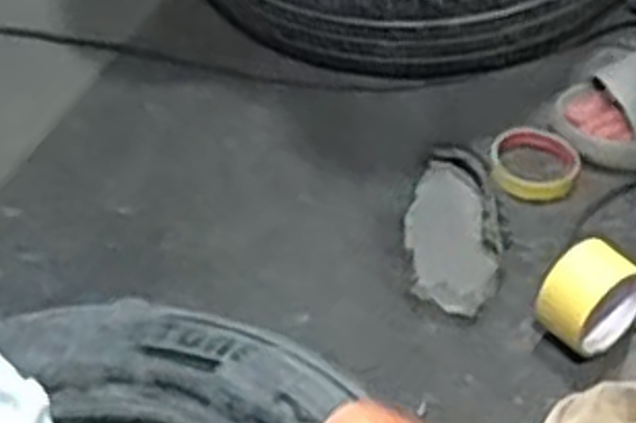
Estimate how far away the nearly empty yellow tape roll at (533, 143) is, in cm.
114.3
